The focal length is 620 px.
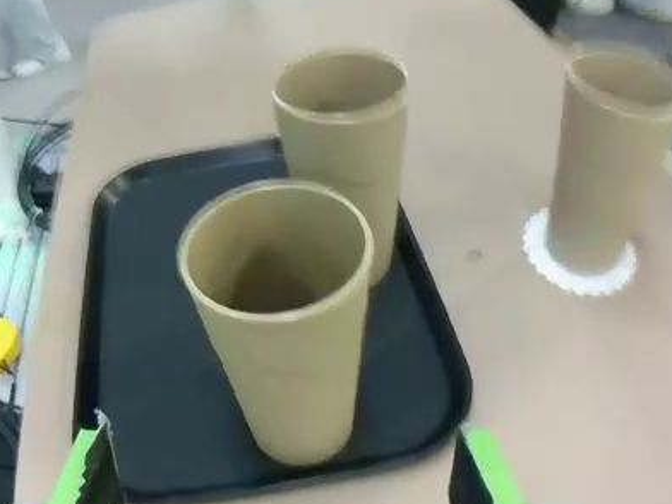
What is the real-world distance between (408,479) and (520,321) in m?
0.149

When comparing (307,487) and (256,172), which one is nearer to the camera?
(307,487)

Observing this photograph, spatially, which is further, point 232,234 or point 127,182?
point 127,182

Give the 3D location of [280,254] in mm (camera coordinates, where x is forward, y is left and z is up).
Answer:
(326, 29, -1)

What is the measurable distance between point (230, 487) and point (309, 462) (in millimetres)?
50

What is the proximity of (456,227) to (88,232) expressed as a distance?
0.310m

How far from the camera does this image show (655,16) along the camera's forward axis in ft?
8.929

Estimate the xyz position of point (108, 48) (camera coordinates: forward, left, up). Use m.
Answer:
(0.777, 0.304, 0.280)

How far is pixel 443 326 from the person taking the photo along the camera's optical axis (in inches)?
16.61

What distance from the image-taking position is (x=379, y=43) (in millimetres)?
736

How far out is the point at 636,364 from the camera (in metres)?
0.410

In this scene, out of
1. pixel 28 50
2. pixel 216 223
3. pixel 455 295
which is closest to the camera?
pixel 216 223

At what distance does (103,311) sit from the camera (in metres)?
0.456

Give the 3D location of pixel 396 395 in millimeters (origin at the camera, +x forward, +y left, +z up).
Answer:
(399, -41, -93)

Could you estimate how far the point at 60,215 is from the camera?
0.539 m

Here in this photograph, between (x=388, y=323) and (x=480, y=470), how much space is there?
1.059 ft

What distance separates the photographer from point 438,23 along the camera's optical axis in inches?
30.37

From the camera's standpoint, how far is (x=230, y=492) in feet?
1.135

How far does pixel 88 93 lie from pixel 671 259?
2.141ft

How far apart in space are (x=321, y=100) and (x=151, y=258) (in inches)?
7.76

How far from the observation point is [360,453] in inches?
14.57

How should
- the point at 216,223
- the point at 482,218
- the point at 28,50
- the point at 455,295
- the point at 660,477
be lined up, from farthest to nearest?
1. the point at 28,50
2. the point at 482,218
3. the point at 455,295
4. the point at 660,477
5. the point at 216,223

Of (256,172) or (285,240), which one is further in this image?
(256,172)
